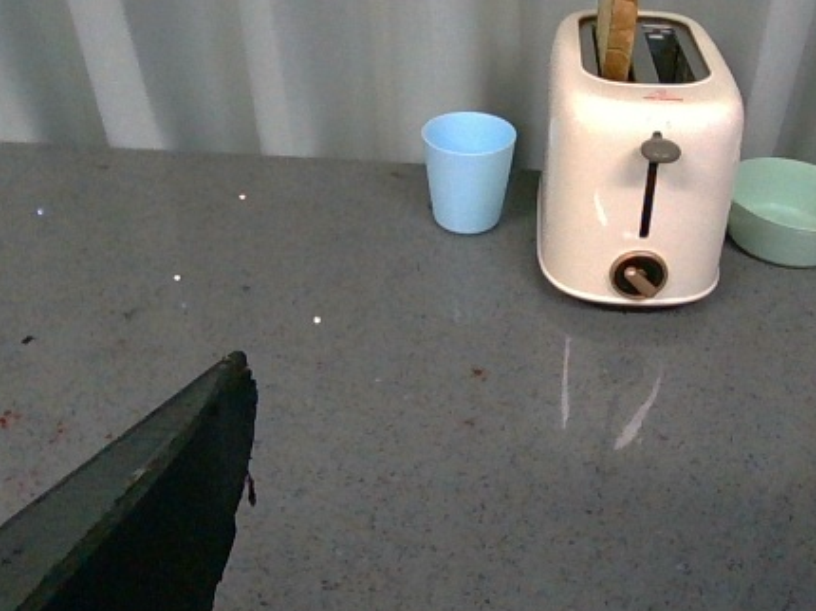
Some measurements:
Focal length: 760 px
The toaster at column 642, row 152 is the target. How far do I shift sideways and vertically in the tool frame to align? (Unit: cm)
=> 8.2 cm right / 12.8 cm down
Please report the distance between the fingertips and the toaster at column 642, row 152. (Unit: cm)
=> 38.0 cm
